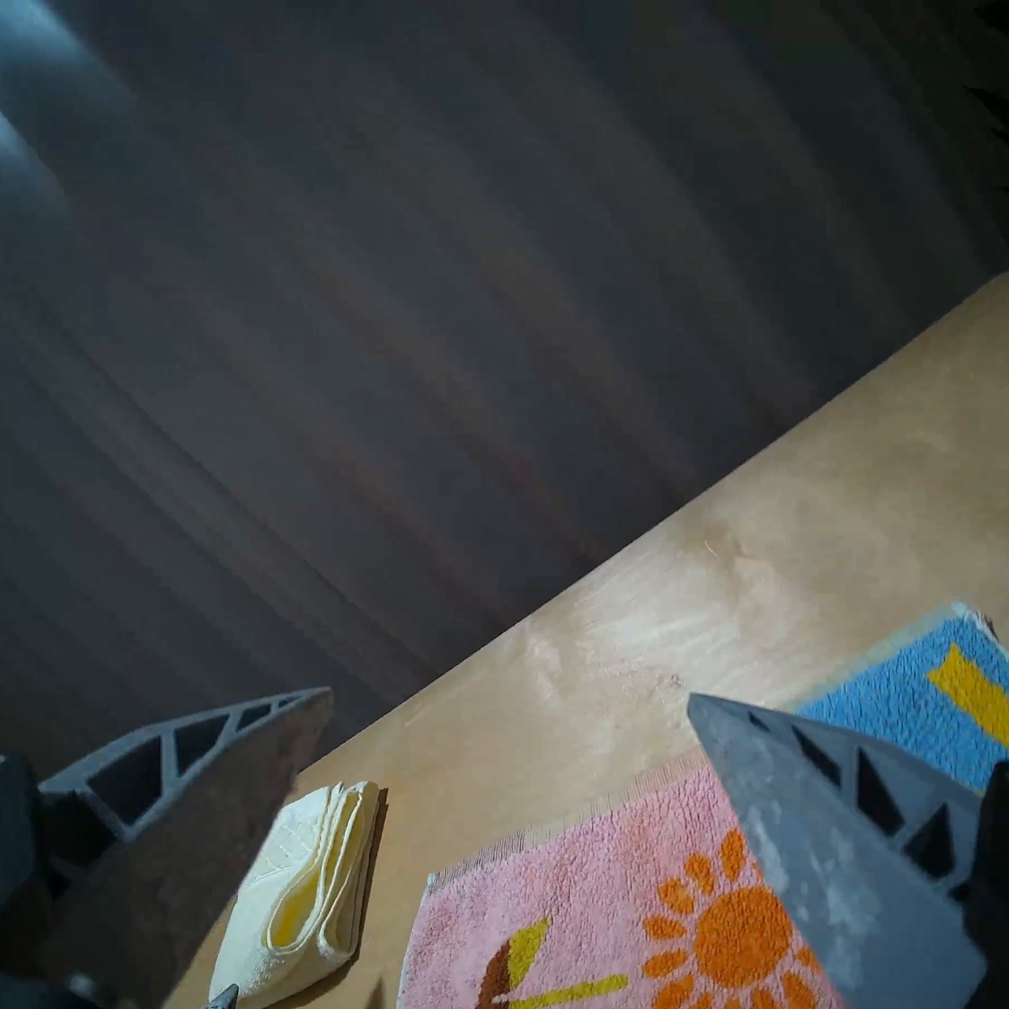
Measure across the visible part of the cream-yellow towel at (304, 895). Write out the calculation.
True span ≈ 18.9 cm
Edges: (269, 1004), (340, 785)
Span in pixels = √((340 − 269)² + (1004 − 785)²) = 230 px
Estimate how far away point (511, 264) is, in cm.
85.1
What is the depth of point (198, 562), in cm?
119.2
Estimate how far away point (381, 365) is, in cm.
95.1
